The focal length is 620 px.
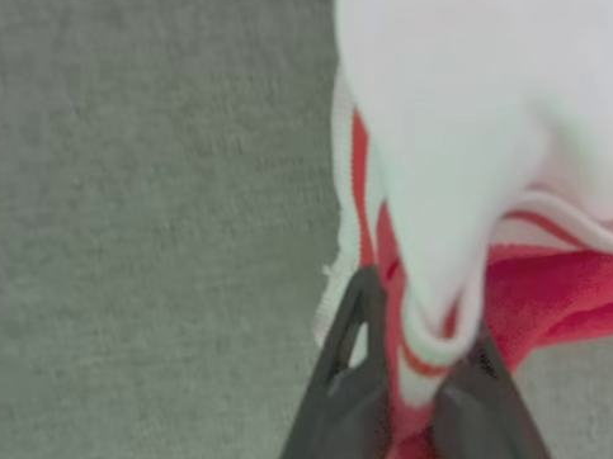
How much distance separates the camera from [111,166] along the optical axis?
0.409 ft

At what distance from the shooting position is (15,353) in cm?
13.6

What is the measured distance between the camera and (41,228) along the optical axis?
0.13 m

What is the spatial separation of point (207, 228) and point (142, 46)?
37 millimetres

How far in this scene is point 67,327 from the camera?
13.4cm

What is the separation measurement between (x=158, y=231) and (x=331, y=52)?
0.161ft

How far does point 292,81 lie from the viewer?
0.389 ft

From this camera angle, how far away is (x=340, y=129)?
0.396ft

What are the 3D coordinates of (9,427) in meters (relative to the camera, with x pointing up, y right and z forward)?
(-0.041, -0.062, 0.142)

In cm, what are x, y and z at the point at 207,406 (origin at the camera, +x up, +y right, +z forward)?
(-3.7, -2.1, 13.7)

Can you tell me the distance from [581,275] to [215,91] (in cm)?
8.2

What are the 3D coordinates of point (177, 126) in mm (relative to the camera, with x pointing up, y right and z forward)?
(20, -25, 122)

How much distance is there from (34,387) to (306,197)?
2.72 inches

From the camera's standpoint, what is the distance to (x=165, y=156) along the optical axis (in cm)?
12.3

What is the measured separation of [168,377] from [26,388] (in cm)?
2.9

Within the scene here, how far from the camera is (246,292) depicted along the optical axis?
0.13 metres

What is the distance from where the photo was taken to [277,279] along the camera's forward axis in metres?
0.13

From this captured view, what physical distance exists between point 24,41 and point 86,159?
2.4cm
